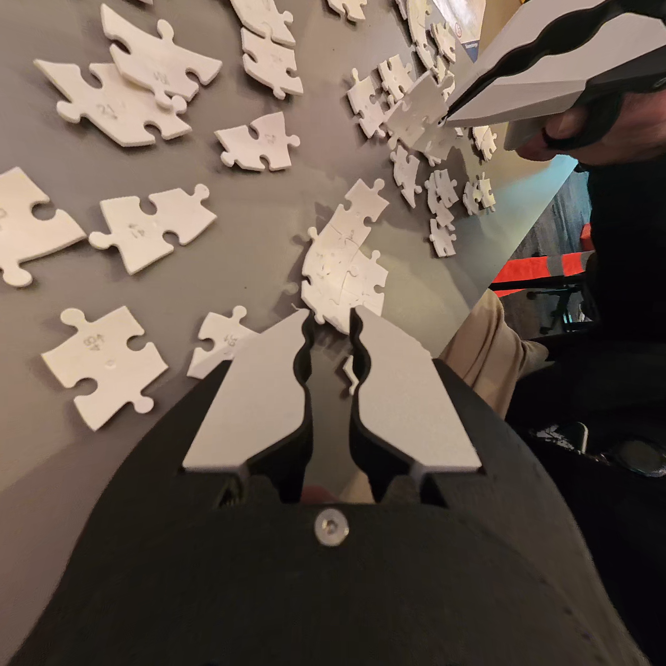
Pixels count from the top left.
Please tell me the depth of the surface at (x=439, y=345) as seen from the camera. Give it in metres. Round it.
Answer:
0.22
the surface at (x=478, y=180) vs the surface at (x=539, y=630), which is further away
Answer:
surface at (x=478, y=180)
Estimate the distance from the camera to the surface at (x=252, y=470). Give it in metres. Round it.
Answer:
0.06
